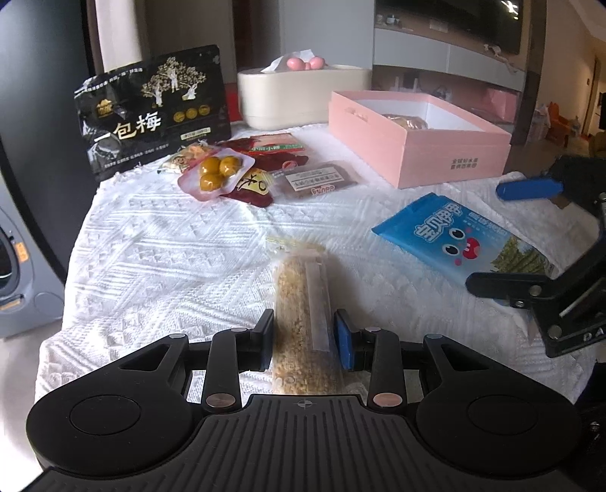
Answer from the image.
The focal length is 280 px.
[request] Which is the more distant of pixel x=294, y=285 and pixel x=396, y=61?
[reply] pixel x=396, y=61
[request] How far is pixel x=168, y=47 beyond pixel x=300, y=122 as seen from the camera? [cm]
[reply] 20.6 centimeters
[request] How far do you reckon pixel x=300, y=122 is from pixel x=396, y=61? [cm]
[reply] 112.3 centimeters
